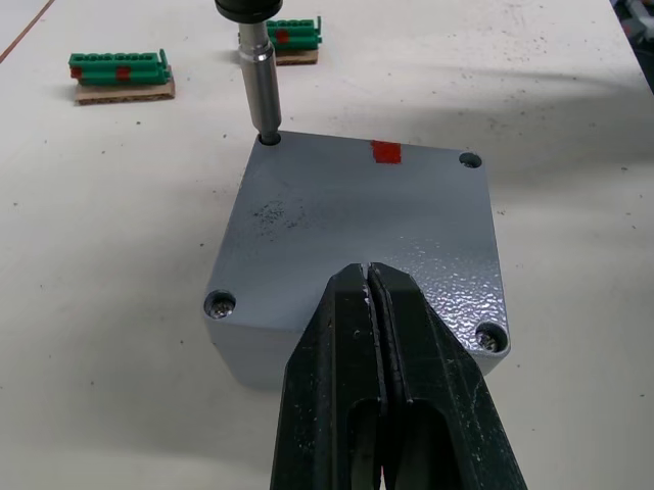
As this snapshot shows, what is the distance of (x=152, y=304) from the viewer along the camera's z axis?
153 millimetres

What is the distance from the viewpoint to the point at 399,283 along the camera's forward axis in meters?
0.09

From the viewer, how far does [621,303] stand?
167 mm

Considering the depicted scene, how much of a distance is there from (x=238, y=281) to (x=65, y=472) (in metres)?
0.09

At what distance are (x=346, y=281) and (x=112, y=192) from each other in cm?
13.7

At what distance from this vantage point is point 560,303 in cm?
16.4

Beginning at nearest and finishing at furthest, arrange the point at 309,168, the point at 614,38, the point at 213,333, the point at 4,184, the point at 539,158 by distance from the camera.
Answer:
the point at 213,333 < the point at 309,168 < the point at 4,184 < the point at 539,158 < the point at 614,38

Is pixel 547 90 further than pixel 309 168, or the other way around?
pixel 547 90

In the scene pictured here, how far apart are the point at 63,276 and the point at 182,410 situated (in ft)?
0.25

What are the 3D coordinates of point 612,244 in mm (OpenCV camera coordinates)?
(131, 0, 183)

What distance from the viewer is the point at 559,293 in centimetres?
16.7

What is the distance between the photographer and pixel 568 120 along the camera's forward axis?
228 millimetres

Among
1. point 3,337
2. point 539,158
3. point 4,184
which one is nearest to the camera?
point 3,337

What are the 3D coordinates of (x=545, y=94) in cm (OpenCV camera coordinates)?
(13.0, -9.0, 23.9)

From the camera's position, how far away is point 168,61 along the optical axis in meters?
0.23

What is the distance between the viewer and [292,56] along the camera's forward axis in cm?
23.5

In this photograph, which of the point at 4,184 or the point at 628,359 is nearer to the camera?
the point at 628,359

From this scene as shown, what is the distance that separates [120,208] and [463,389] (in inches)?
6.49

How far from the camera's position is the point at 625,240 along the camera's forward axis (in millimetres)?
184

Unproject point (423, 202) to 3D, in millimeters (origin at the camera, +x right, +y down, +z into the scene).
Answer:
(28, -12, 119)

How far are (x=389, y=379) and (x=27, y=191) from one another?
190 millimetres

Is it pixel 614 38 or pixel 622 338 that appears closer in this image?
pixel 622 338

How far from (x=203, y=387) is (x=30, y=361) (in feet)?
0.21
